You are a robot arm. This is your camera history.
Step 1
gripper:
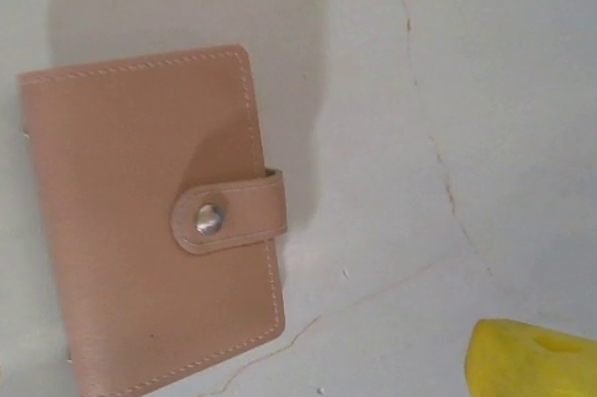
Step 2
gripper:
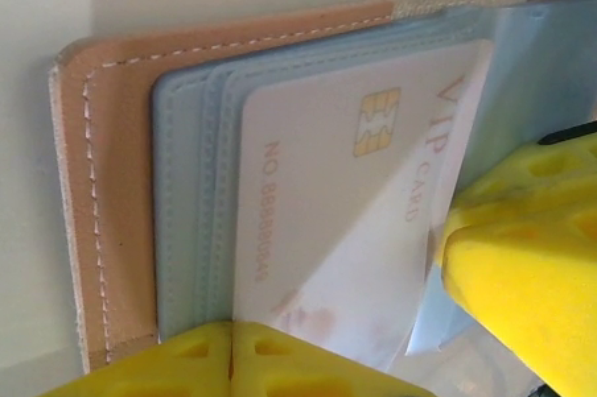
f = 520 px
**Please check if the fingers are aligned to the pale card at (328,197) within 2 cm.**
No.

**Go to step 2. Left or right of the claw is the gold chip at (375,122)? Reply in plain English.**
My answer: right.

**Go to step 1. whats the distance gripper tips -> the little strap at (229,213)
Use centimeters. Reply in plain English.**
Roughly 7.5 cm.

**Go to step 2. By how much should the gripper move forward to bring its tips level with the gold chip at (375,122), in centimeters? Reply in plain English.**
1.2 cm ahead.

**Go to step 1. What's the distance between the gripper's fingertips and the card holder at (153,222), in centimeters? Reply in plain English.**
Approximately 7.2 cm.

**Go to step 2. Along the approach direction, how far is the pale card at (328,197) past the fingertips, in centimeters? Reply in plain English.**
About 0.8 cm along the axis.

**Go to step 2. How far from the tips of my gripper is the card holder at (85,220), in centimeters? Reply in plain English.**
Estimated at 4.1 cm.

